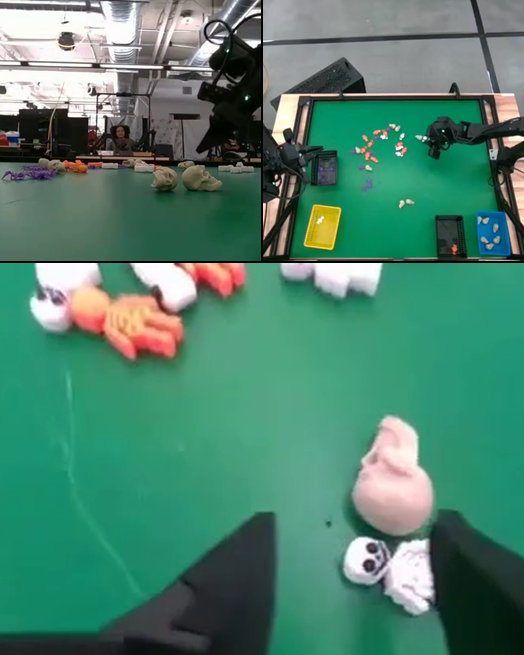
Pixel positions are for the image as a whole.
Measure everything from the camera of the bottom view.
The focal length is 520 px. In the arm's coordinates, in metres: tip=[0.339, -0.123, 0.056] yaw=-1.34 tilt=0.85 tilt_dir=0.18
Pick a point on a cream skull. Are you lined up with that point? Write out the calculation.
Cream skull: at (394, 482)
Going straight down, the gripper lands at: (337, 574)
Offset right in the picture ~ 0.013 m
Offset up in the picture ~ 0.020 m
Picture right, in the arm's axes = (cos(yaw), sin(yaw)) = (cos(-1.34), sin(-1.34)) = (0.229, -0.973)
Picture up, in the arm's axes = (-sin(yaw), cos(yaw)) = (0.973, 0.229)
Move = offset right * picture right + offset up * picture up = 0.013 * (0.229, -0.973) + 0.020 * (0.973, 0.229) = (0.022, -0.008) m
New position = tip + move = (0.339, -0.123) + (0.022, -0.008) = (0.361, -0.131) m
Length of the move = sqrt(0.022**2 + (-0.008)**2) = 0.023 m
Lined up (within 0.02 m)? 0.023 >= 0.02, so no
